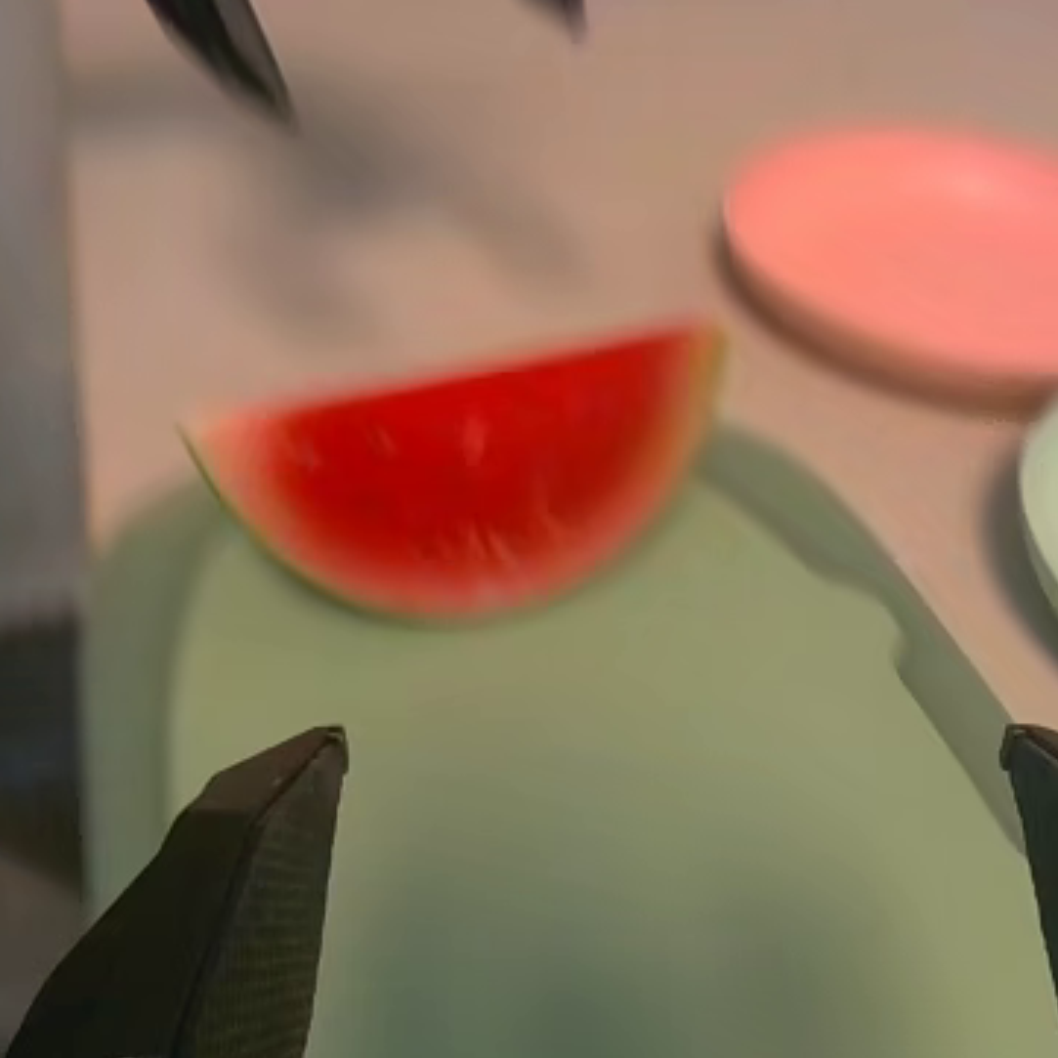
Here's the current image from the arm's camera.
Input: What's the minimum gripper opening that fits around the wedge?
Output: The physical width of the wedge comes out to 5.8 centimetres.
Input: From end to end, how long is the wedge?
Output: The object referred to as the wedge is roughly 11.3 centimetres long.
Input: How far into the scene is the wedge, counting from the camera?
Output: In this image, the depth of the wedge is roughly 28.4 centimetres.
